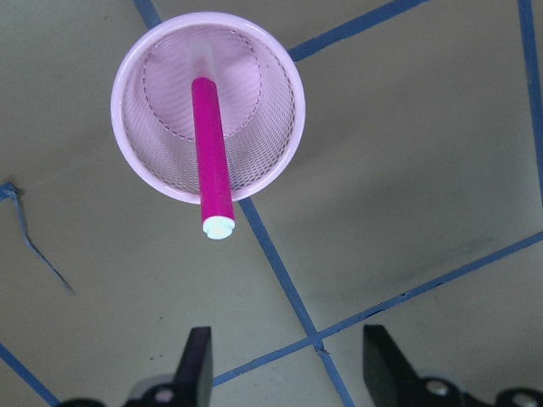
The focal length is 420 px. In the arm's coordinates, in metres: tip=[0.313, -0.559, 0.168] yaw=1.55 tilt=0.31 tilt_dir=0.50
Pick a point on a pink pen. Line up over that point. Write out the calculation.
Pink pen: pixel (219, 222)
Going straight down, the gripper lands at: (235, 189)
Gap right in the picture ≈ -0.021 m
Gap up in the picture ≈ 0.036 m (as if seen from straight overhead; perspective puts the point's pixel below the landing spot)
Picture right, in the arm's axes = (cos(yaw), sin(yaw)) = (cos(1.55), sin(1.55)) = (0.021, 1.000)
Picture up, in the arm's axes = (-sin(yaw), cos(yaw)) = (-1.000, 0.021)
Move = gap right × picture right + gap up × picture up = -0.021 × (0.021, 1.000) + 0.036 × (-1.000, 0.021) = (-0.036, -0.020) m
Goal = tip + move = (0.313, -0.559) + (-0.036, -0.020) = (0.277, -0.579) m
Length of the move = √((-0.036)² + (-0.020)²) = 0.041 m
Lined up before the move (within 0.02 m)? 0.041 ≥ 0.02, so no
